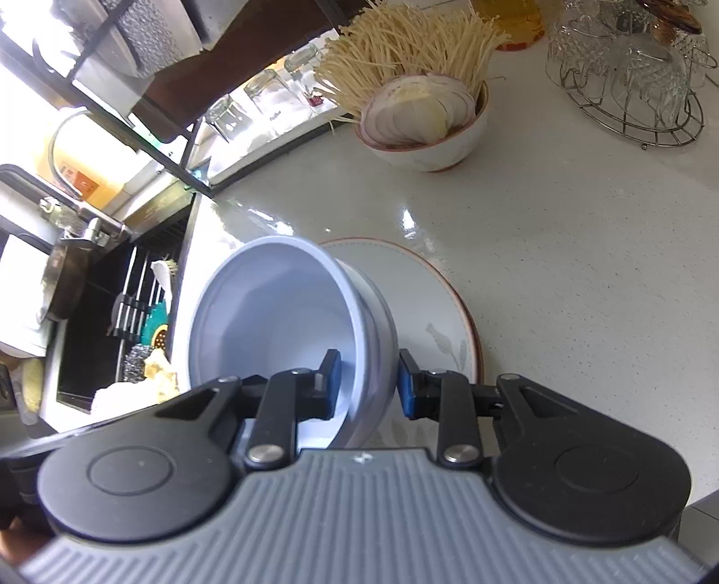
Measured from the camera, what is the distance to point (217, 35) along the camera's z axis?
0.834 ft

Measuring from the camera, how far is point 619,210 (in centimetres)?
19.8

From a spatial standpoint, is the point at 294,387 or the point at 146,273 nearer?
the point at 294,387

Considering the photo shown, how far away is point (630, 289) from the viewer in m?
0.177

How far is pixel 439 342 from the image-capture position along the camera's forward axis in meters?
0.194

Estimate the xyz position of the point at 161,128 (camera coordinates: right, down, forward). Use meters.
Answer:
(-0.309, -0.224, 0.402)

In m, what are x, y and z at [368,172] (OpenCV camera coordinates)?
(0.004, -0.103, 0.321)

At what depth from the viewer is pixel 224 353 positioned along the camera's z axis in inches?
6.49

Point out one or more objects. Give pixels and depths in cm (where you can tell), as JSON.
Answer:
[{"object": "sink", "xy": [108, 324]}, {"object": "plate", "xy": [432, 297], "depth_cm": 19.5}]

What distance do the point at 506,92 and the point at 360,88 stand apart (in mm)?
163

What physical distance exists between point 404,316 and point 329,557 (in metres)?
0.185

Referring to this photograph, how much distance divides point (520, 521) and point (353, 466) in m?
0.031

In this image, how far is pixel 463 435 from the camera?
0.202ft

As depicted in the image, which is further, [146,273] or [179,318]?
[146,273]

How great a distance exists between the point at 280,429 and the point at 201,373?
0.116m

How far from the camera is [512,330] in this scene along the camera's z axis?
0.208 meters

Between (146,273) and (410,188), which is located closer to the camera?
(410,188)

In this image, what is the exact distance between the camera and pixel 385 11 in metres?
0.220
